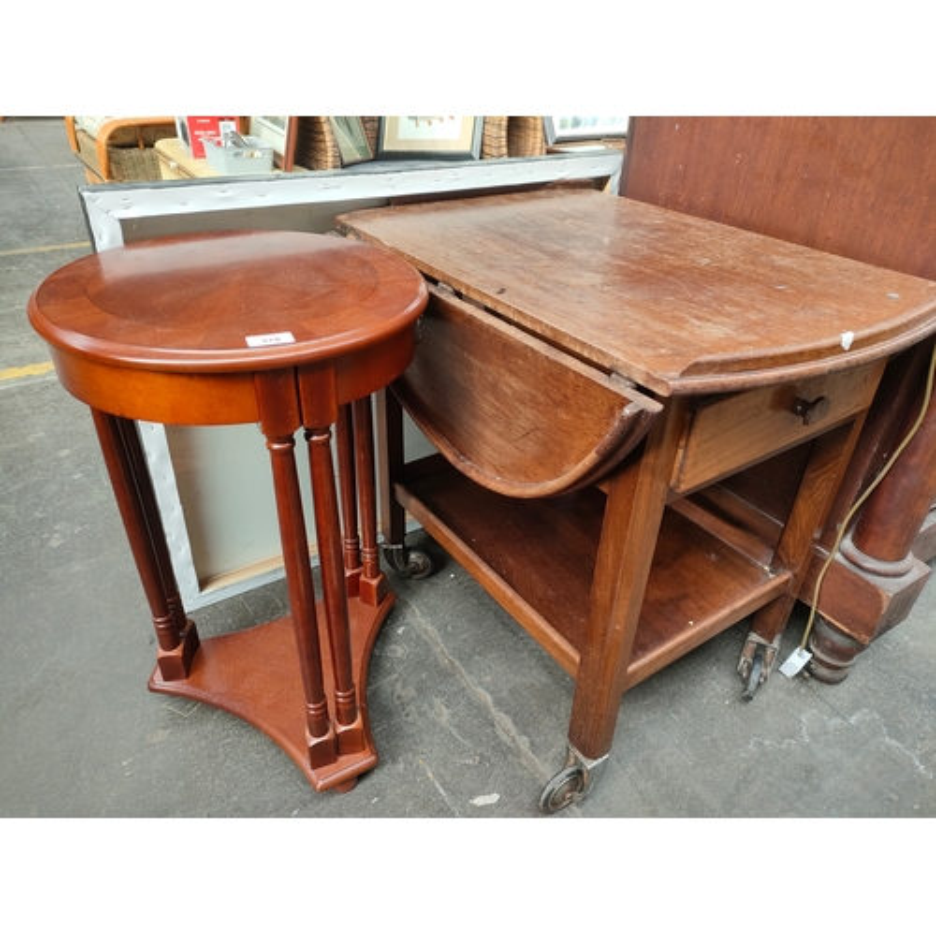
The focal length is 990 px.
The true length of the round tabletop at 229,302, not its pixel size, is 0.4 m.
